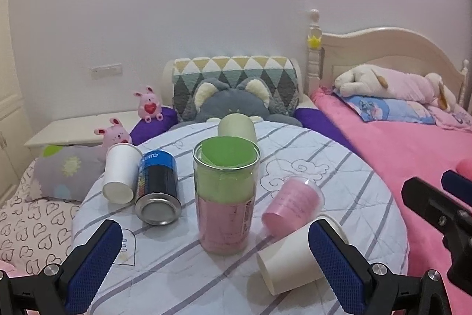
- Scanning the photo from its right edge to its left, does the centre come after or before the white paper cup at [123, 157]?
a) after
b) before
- b)
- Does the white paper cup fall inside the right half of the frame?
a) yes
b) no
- b)
